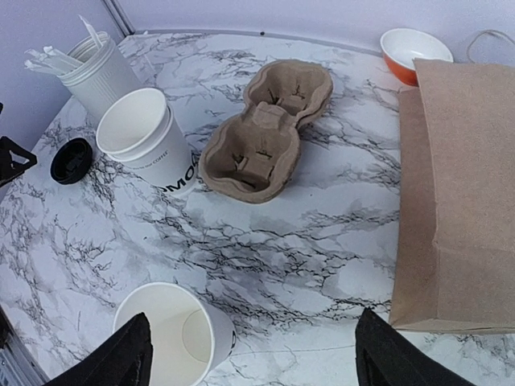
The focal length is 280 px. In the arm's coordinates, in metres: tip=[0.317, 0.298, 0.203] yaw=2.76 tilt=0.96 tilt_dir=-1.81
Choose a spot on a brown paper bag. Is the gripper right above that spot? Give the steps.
Brown paper bag: at (455, 275)
Where the gripper would land: (290, 328)
Offset right in the picture ≈ 0.124 m
Offset up in the picture ≈ 0.019 m
Picture right, in the arm's axes = (cos(yaw), sin(yaw)) = (cos(2.76), sin(2.76)) = (-0.928, 0.372)
Picture up, in the arm's axes = (-sin(yaw), cos(yaw)) = (-0.372, -0.928)
Move = offset right × picture right + offset up × picture up = 0.124 × (-0.928, 0.372) + 0.019 × (-0.372, -0.928) = (-0.122, 0.028) m
Target = tip + move = (0.317, 0.298) + (-0.122, 0.028) = (0.195, 0.326) m
Distance to move = √((-0.122)² + 0.028²) = 0.125 m
Lined up (within 0.02 m)? 0.125 ≥ 0.02, so no
